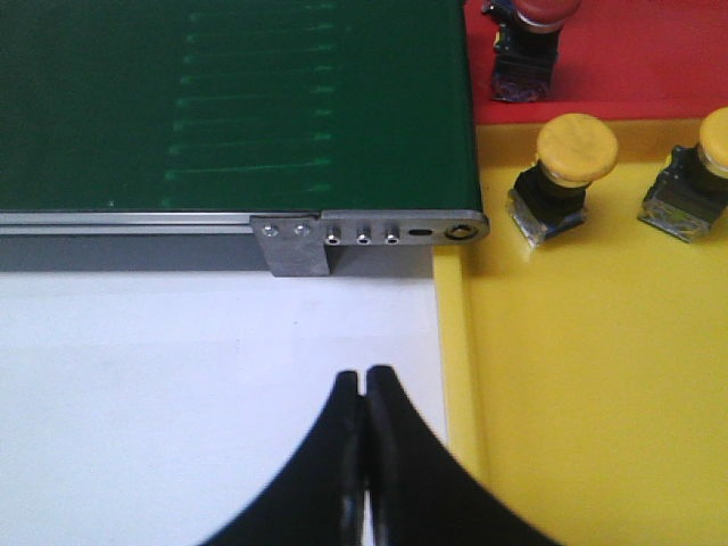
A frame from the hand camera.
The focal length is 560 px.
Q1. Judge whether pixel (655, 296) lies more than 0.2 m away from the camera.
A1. yes

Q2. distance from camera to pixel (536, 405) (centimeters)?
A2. 28.9 cm

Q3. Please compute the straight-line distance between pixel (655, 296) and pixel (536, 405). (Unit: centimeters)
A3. 9.5 cm

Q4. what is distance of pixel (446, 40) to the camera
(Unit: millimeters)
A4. 309 mm

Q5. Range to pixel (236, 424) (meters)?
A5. 0.294 m

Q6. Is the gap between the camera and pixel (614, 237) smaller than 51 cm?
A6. yes

